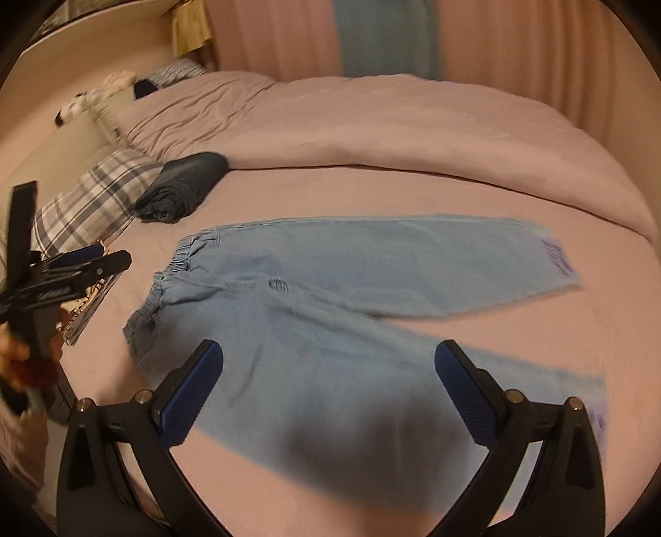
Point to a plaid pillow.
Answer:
(91, 194)

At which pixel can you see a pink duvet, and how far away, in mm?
[393,124], 457 mm

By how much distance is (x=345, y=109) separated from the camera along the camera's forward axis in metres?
0.62

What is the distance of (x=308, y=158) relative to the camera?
0.52 metres

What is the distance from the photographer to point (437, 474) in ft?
0.49

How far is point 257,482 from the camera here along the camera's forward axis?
0.16m

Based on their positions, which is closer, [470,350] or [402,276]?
[470,350]

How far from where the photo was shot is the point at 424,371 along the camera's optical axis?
0.21m

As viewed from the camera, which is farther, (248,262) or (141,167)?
(141,167)

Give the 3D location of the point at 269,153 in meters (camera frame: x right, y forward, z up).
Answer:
(-0.140, 0.543, 0.281)

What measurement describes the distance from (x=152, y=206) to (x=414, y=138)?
58.0 centimetres

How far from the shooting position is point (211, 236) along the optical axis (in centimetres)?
40.2

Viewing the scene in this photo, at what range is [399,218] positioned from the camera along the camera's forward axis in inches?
14.31

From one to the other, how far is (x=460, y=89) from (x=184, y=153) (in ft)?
3.23

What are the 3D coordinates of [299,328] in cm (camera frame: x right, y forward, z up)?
(-3.0, 25.6, -5.6)

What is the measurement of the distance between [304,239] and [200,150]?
522mm

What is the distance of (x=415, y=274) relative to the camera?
0.947 ft

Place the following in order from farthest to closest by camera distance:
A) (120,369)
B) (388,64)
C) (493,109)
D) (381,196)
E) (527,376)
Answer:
1. (388,64)
2. (493,109)
3. (381,196)
4. (120,369)
5. (527,376)

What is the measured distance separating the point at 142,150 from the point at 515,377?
1.12 metres
